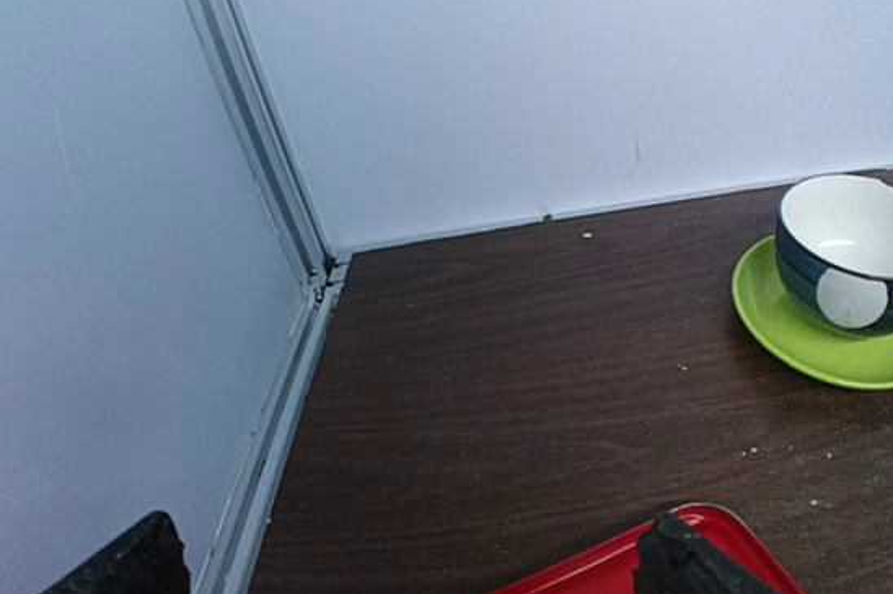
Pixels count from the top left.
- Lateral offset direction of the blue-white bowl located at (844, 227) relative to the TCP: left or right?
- right
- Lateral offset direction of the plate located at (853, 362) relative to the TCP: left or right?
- right
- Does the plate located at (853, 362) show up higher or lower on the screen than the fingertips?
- higher
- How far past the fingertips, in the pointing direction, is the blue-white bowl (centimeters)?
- 20.1 cm
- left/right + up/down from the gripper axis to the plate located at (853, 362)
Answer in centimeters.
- right by 24.7 cm and down by 5.6 cm
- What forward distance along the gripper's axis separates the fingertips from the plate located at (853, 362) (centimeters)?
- 12.9 cm
